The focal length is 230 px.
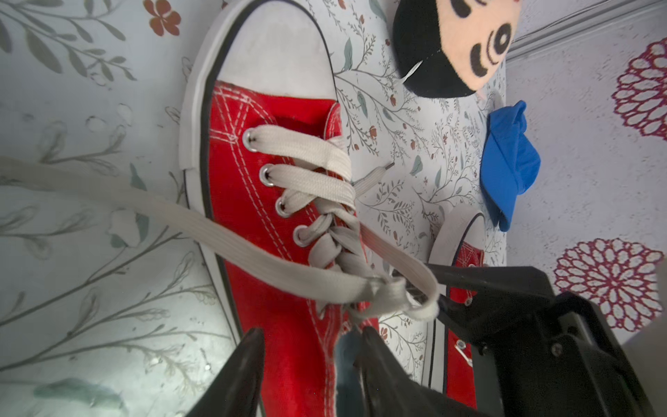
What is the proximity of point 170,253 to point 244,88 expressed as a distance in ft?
0.27

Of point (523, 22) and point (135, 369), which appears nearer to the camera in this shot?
point (135, 369)

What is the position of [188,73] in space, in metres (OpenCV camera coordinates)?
(-0.062, -0.060, 0.112)

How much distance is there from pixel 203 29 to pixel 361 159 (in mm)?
132

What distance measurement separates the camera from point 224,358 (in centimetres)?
12.3

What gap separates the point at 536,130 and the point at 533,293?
2.185ft

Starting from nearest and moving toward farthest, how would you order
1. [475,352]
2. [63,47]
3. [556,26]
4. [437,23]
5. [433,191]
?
[63,47] → [475,352] → [437,23] → [433,191] → [556,26]

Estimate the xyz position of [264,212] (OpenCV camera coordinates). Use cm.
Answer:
(-2.7, 0.3, 12.2)

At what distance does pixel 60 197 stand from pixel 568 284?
813mm

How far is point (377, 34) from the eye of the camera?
21.6 cm

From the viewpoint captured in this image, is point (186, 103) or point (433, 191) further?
point (433, 191)

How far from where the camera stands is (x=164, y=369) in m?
0.11

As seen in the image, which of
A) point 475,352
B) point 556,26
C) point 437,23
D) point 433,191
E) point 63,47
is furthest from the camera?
point 556,26

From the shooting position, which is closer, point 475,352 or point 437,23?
point 475,352

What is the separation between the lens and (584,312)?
0.393 ft

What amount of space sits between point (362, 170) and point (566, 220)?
0.64 m

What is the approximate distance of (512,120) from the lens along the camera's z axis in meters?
0.43

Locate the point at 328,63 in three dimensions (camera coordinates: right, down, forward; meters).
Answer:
(0.008, -0.097, 0.169)

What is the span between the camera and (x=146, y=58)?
0.342 ft

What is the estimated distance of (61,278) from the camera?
0.09m

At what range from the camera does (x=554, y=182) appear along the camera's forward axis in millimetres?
553

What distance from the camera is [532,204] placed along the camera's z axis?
58.1cm

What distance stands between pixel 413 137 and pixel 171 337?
261mm
